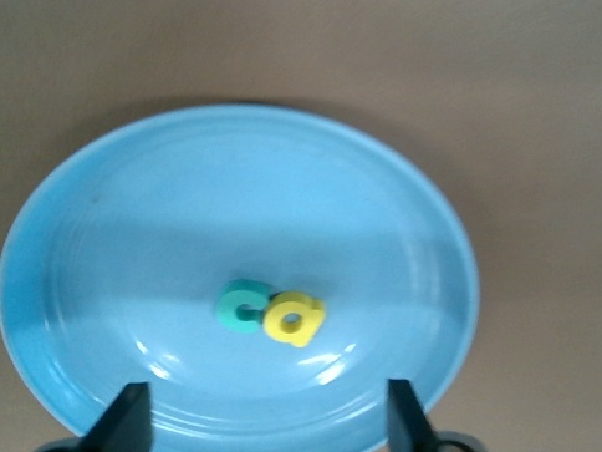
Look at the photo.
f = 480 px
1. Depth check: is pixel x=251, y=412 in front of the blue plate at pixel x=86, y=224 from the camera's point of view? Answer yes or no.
No
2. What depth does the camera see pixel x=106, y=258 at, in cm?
20.3cm
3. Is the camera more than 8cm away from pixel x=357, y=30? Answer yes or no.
Yes
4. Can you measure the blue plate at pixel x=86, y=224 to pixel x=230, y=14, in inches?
3.9in
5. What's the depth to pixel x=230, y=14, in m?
0.167m
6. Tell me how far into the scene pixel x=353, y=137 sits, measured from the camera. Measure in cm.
17.0cm
